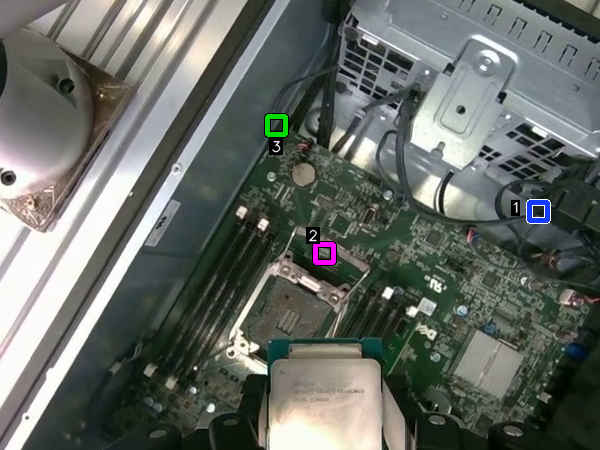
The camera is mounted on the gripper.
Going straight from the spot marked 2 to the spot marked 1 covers sixteen centimetres.
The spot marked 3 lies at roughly thirty-four centimetres from the camera.
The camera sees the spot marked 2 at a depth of thirty-four centimetres.
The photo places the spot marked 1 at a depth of twenty-nine centimetres.
